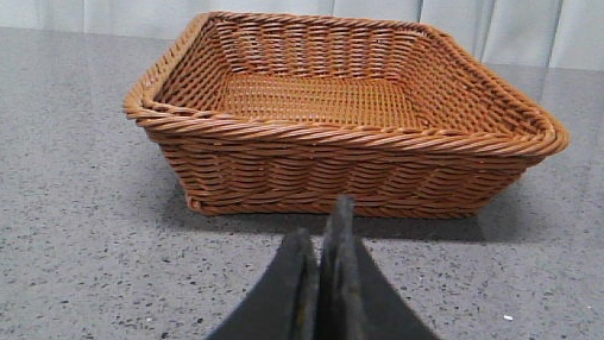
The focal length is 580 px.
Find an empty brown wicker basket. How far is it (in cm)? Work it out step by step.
Position in the image: (339, 175)
Opposite edges: (124, 111), (555, 118)
Span in the image = sqrt((555 - 124)**2 + (118 - 111)**2) = 431 px
Physical span ~ 23.9 cm
Distance = focal length * physical span / span in the image = 580 * 23.9 / 431 = 32.2 cm
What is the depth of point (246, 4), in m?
0.757
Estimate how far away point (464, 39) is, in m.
0.789
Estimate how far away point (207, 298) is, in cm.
26.5
